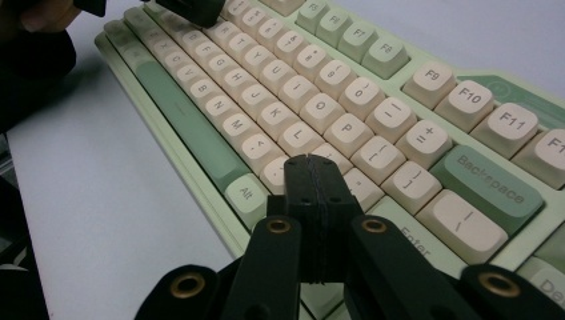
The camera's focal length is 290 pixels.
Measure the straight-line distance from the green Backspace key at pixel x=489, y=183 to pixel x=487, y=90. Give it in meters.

0.043

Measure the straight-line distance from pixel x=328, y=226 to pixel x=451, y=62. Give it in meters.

0.168

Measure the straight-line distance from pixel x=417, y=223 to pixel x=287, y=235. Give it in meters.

0.069

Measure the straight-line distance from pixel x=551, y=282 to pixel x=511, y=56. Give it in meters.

0.146

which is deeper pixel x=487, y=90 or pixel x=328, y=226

pixel x=487, y=90

